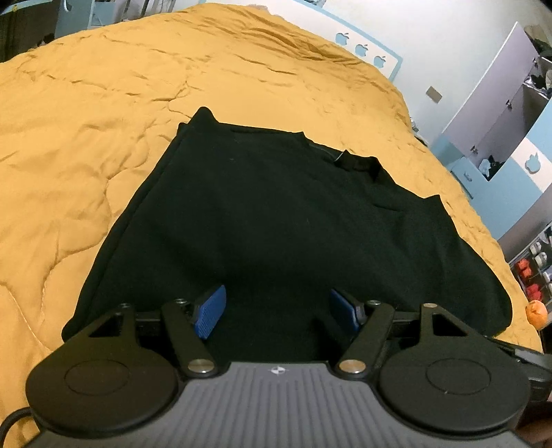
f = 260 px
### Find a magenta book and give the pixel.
Not visible

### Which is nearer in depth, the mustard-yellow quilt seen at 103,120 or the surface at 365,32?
mustard-yellow quilt seen at 103,120

